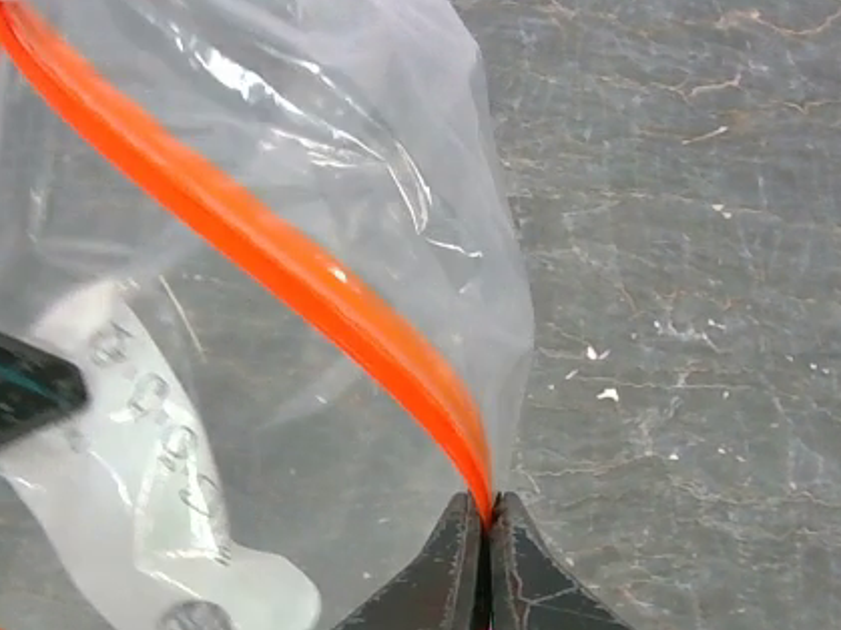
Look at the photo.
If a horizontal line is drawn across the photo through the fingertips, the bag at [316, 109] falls above it.
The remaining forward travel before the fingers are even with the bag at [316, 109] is 32 cm.
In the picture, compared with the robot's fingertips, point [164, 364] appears higher.
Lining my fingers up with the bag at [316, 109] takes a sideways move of 10 cm left.
